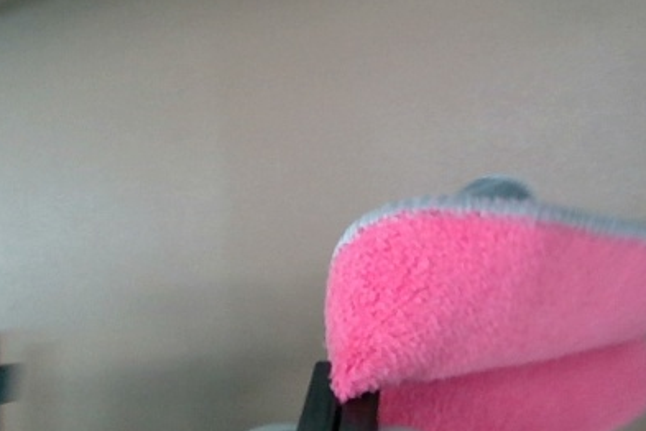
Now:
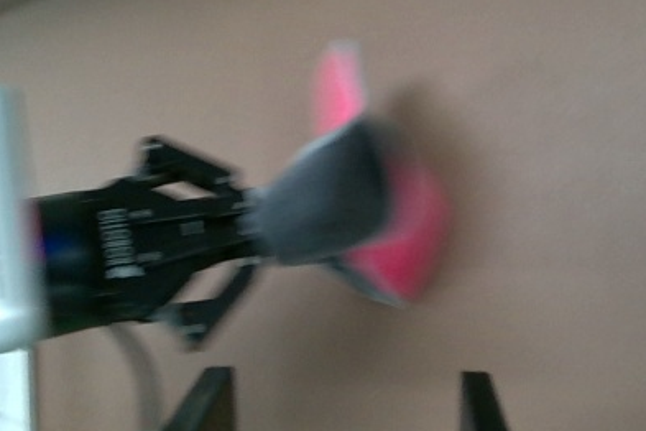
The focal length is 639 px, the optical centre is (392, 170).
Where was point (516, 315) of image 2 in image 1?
hidden
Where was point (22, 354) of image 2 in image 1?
out of view
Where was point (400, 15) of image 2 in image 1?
[352, 43]
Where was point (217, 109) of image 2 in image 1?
[176, 132]
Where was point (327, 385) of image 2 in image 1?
[285, 407]
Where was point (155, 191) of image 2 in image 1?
moved
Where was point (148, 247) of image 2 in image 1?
moved
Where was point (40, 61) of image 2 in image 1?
out of view
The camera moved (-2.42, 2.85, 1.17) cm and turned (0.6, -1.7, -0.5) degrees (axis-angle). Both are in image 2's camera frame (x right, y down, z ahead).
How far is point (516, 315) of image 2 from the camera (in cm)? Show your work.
In image 1: hidden, so can't triangulate
Estimated depth ≈ 48.4 cm
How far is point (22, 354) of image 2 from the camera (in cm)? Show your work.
In image 1: out of view, so can't triangulate
Estimated depth ≈ 74.2 cm
